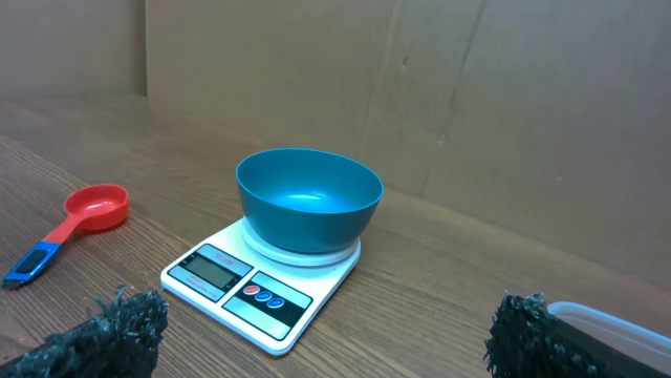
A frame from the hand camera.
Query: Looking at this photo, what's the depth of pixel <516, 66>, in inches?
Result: 20.2
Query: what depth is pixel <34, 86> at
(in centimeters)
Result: 78.6
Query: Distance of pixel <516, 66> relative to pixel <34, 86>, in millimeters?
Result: 1014
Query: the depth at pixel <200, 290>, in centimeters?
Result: 32.2
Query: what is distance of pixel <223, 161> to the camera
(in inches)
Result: 25.4
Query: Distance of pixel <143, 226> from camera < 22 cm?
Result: No
